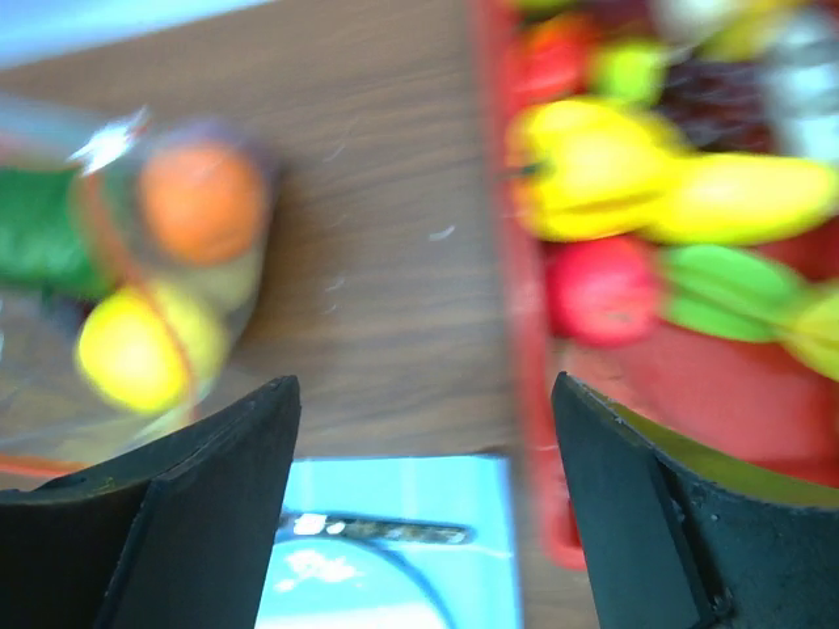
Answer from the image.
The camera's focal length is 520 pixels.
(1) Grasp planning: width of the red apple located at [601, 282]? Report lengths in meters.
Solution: Somewhere near 0.068 m.
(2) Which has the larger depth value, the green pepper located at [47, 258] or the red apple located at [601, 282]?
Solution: The red apple is further away.
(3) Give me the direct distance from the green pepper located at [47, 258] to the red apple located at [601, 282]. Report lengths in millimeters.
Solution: 298 mm or so.
